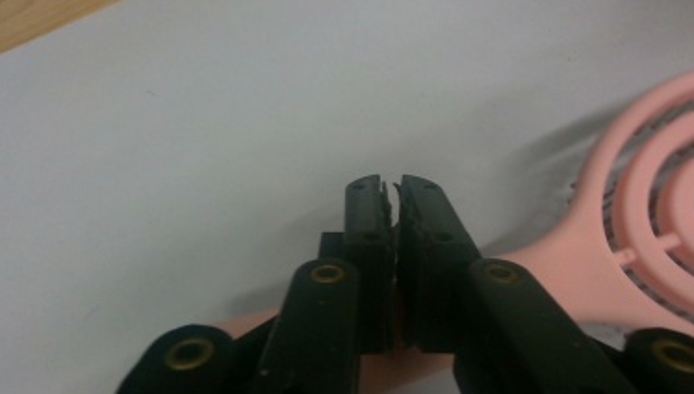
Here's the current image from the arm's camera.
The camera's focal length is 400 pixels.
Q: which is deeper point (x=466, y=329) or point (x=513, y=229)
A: point (x=513, y=229)
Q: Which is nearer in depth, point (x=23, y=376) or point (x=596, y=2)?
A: point (x=23, y=376)
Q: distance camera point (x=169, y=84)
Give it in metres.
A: 0.174 metres
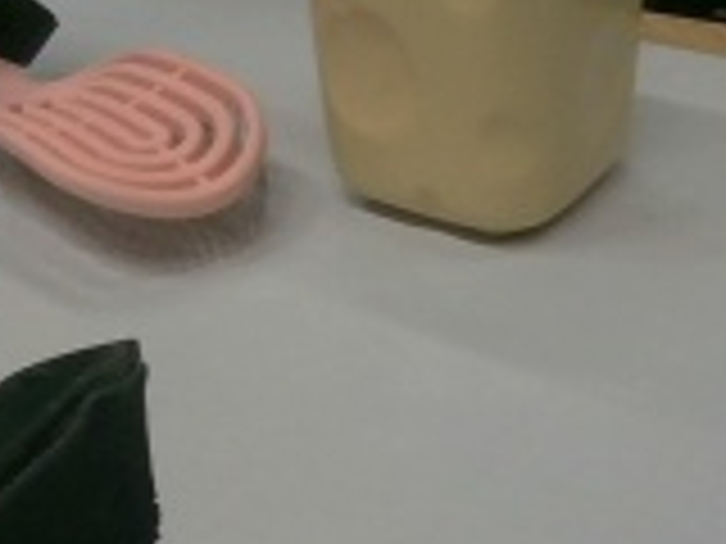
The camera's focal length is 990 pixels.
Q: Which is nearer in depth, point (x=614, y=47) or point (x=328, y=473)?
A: point (x=328, y=473)
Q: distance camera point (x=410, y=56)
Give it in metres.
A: 0.280 metres
